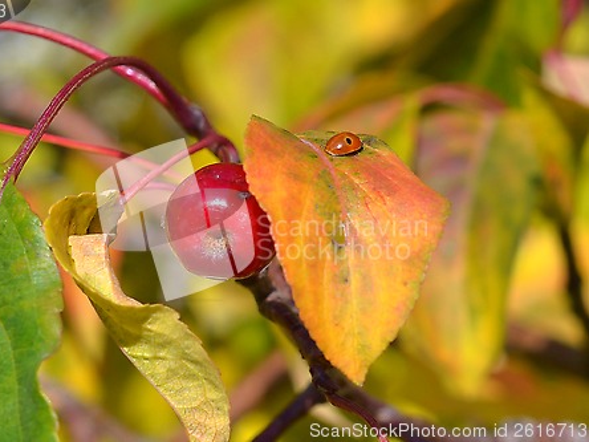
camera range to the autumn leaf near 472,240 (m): 0.272
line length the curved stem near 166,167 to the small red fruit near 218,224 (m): 0.011
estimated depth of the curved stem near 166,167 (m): 0.185
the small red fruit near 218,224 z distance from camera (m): 0.180
